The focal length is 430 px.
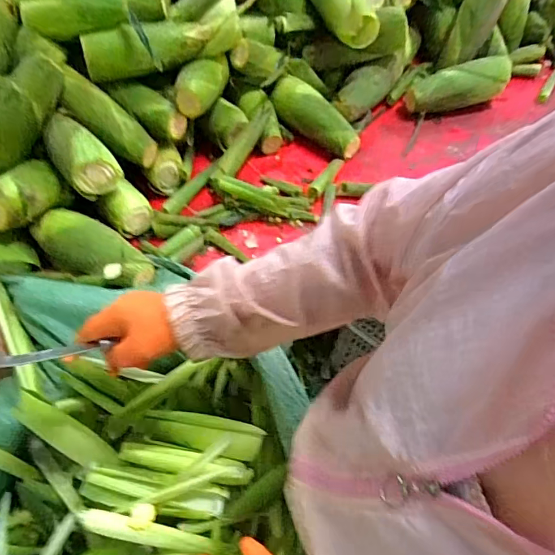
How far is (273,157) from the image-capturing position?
0.861 m

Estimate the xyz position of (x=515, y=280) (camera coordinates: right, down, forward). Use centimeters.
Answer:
(12.5, 0.5, 22.9)

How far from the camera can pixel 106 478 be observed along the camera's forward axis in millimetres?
532

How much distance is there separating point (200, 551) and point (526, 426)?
492 mm

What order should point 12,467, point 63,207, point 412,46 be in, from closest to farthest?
point 12,467 < point 63,207 < point 412,46

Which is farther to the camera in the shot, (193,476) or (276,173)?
(276,173)

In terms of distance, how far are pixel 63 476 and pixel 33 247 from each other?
344 mm

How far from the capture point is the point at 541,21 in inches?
40.45

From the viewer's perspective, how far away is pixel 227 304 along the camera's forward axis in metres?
0.424

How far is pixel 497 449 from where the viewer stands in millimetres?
202

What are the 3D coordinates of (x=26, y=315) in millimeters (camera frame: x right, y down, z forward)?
(-341, 59, 577)

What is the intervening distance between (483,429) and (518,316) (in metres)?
0.061

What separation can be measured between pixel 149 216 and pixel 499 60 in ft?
2.449

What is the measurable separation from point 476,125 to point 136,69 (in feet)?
2.131

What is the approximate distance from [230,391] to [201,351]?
0.836 ft

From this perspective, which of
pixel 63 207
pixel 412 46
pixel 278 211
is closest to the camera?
pixel 63 207

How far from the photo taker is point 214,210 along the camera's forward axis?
29.71 inches

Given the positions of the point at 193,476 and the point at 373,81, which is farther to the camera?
the point at 373,81

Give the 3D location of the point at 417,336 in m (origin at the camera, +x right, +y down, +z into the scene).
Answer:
(0.090, 0.041, 0.271)

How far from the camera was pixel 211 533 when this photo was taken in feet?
1.810

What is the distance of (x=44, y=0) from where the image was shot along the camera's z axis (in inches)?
27.09

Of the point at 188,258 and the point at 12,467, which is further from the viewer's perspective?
the point at 188,258

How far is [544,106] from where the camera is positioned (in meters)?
0.963
